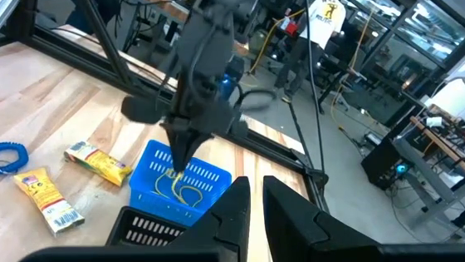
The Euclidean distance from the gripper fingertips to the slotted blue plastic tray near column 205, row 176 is 37.7 centimeters.
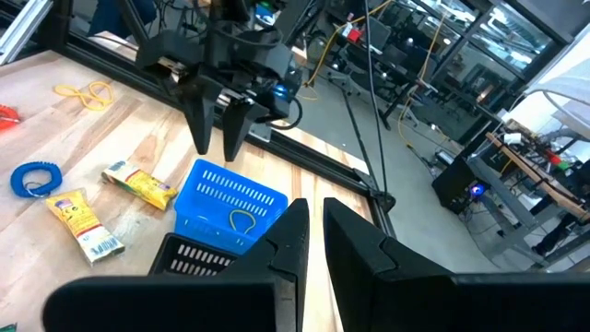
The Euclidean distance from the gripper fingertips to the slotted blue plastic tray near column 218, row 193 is 38.1 centimeters.
